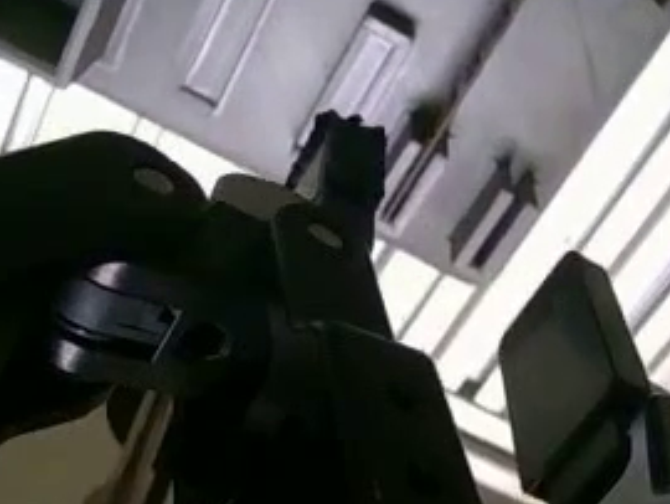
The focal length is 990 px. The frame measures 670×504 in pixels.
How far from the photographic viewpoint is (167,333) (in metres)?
0.100

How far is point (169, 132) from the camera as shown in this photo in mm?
358

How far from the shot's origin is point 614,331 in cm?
13.0

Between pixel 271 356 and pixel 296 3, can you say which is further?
pixel 296 3

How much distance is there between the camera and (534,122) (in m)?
0.335

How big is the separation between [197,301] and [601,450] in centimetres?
5.4

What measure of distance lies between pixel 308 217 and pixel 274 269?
12 mm

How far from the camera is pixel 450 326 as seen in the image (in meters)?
0.386

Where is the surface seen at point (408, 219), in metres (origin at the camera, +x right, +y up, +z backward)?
(0.025, 0.011, -0.334)

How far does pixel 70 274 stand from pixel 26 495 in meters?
0.521

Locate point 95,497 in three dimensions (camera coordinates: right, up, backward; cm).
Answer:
(-13.8, -14.3, -57.8)

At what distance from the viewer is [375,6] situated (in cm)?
32.2

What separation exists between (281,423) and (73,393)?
0.067ft

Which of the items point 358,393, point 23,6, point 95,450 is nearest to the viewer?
point 358,393

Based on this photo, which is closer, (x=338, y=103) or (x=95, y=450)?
(x=338, y=103)

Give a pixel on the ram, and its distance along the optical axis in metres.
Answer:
[502, 31], 0.317 metres

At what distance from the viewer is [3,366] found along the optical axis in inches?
3.60

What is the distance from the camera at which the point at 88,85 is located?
345mm
